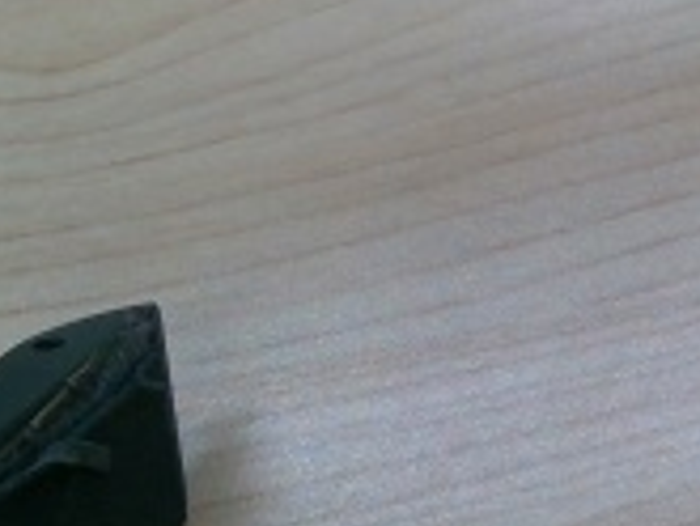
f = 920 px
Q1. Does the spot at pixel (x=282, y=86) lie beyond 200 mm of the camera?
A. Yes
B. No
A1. B

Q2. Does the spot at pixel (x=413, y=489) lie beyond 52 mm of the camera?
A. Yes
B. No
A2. A

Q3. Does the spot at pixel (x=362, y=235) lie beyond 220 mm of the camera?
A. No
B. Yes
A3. A

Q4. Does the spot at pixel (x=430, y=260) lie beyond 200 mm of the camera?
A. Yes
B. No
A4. B

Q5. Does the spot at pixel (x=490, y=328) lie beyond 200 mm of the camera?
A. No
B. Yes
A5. A

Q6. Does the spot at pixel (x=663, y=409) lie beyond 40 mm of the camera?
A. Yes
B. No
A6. A

